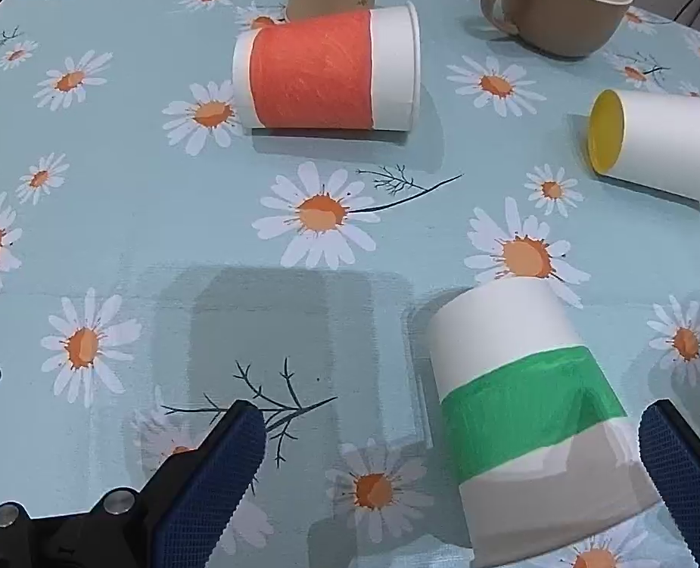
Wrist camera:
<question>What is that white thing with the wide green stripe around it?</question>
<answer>It is a paper cup lying on its side.</answer>
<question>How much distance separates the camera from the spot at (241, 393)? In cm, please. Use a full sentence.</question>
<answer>The spot at (241, 393) lies at roughly 18.6 cm from the camera.</answer>
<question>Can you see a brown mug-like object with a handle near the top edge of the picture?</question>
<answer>Yes, part of a brown mug-like object with a handle is visible at the top.</answer>
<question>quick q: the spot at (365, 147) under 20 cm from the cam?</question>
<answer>no</answer>
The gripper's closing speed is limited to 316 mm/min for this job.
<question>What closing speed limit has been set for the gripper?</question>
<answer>The gripper's closing speed is limited to 316 mm/min.</answer>
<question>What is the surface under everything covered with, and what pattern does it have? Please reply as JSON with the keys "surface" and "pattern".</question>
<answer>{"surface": "light blue tablecloth", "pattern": "white daisies with orange centres and dark sprigs"}</answer>
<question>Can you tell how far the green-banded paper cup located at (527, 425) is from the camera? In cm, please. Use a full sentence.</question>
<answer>The distance between the camera and the green-banded paper cup located at (527, 425) comes out to 12.4 cm.</answer>
